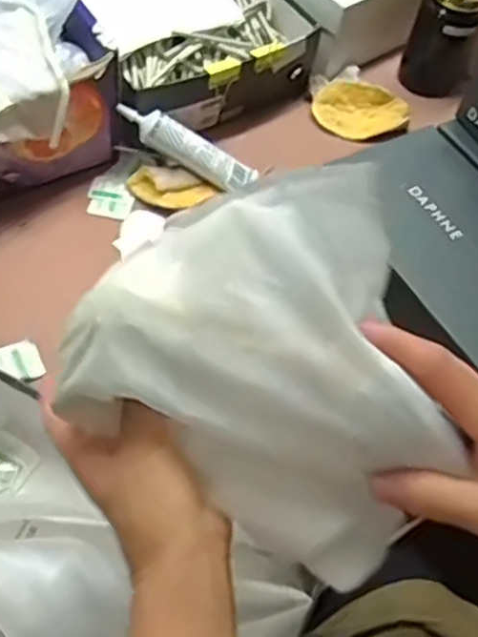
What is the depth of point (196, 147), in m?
0.747
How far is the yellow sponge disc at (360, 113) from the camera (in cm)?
85.3
